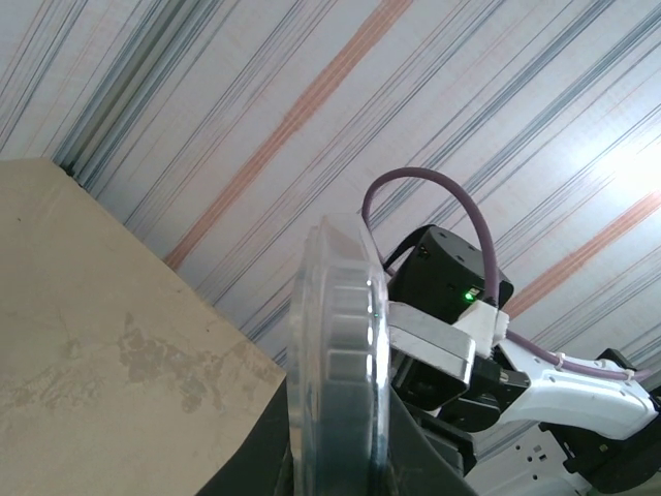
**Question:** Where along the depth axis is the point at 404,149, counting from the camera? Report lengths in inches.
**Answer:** approximately 27.3 inches

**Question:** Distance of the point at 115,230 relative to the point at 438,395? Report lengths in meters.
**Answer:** approximately 0.678 meters

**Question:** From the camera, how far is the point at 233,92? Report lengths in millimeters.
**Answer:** approximately 699 millimeters

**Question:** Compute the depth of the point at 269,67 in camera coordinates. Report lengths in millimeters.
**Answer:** approximately 680 millimeters

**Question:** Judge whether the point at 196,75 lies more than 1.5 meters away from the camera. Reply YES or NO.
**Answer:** NO

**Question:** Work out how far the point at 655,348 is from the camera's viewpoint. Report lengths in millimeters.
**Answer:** approximately 739 millimeters

